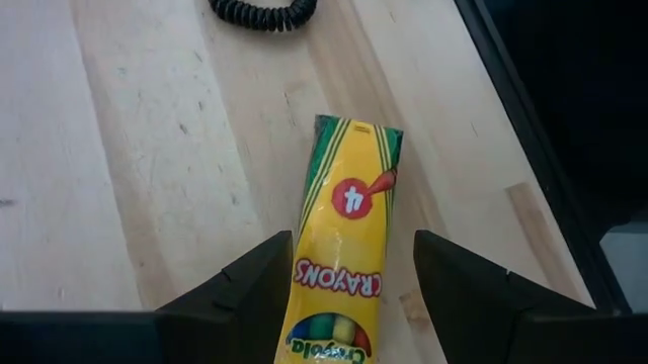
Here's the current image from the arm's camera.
### What distance is the yellow crayon pack at pixel [344, 243] from the robot's fingertips in inches?
0.2 in

